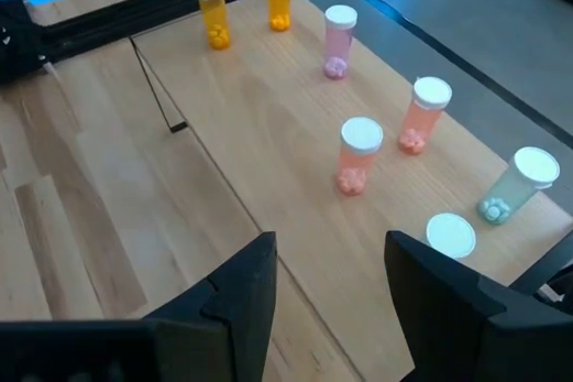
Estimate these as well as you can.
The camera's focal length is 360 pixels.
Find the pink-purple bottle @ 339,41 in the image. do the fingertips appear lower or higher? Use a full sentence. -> The fingertips are lower in the image.
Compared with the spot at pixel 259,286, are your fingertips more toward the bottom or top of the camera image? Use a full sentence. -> The fingertips are nearer the top of the camera image than the spot at pixel 259,286.
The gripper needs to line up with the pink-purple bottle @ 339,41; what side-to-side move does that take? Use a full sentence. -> In the left-right direction, the pink-purple bottle @ 339,41 is displaced from the claw by 2.1 centimetres right.
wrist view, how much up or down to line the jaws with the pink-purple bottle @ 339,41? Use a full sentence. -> Measured in the wrist cam image, the pink-purple bottle @ 339,41's vertical distance from the end effector's aim line is 6.3 centimetres up.
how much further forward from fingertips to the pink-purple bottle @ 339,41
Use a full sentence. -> The approach-axis offset between the TCP and the pink-purple bottle @ 339,41 is 23.9 centimetres.
